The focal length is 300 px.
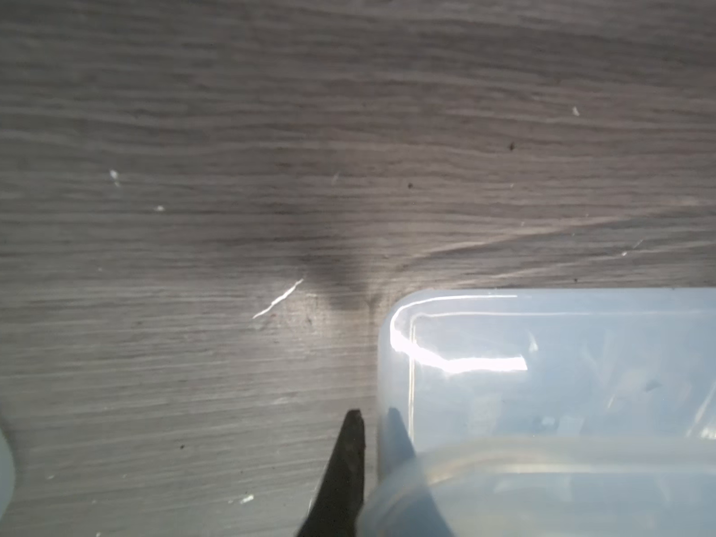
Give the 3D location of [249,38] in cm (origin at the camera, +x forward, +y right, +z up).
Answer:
(7.2, -2.6, 5.2)

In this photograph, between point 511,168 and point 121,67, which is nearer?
point 121,67

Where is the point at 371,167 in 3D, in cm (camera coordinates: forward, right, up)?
(8.9, 0.4, 2.8)

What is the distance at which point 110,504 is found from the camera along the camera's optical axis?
14.3 centimetres

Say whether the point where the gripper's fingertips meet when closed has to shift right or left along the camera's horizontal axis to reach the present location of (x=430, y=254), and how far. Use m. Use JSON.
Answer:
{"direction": "right", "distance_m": 0.023}

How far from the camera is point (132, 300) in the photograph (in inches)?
3.89

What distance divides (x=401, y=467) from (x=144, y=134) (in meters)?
0.100

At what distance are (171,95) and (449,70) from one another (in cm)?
7.3

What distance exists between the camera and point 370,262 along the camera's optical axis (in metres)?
0.104

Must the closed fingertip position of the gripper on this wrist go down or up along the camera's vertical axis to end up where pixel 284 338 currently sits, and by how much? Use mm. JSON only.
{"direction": "up", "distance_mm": 23}

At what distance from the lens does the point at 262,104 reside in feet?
0.257

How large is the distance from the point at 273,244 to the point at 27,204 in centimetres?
6.4

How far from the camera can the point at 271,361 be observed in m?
0.118

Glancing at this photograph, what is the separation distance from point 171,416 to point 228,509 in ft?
0.224

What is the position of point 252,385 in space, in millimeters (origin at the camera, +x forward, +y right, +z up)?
(123, -42, -44)

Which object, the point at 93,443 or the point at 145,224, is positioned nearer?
the point at 145,224

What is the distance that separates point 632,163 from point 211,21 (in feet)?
0.436

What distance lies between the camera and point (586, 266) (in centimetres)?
11.6

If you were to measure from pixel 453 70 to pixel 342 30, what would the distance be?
0.102 ft

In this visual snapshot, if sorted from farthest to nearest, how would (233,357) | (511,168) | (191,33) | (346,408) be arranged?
(346,408), (233,357), (511,168), (191,33)

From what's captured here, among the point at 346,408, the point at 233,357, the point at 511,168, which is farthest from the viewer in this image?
the point at 346,408

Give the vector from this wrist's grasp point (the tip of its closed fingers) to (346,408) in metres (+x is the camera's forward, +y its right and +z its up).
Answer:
(0.039, -0.008, -0.011)

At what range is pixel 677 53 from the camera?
0.278 feet

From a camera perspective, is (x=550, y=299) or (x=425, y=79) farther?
(x=550, y=299)

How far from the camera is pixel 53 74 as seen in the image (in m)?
0.071

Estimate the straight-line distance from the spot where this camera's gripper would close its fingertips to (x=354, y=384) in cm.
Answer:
3.3

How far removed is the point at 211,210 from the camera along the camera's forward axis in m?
0.089
